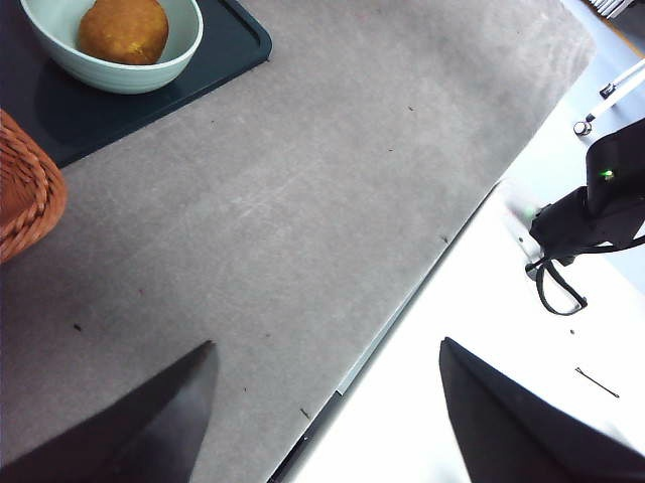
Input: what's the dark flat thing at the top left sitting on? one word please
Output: table
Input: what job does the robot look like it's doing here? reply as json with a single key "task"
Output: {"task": "moving food items between containers on a table"}
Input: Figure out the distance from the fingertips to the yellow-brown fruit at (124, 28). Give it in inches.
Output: 12.6 in
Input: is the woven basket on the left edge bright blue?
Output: no, the woven basket is orange-brown.
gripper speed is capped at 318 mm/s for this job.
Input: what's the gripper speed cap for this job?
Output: 318 mm/s
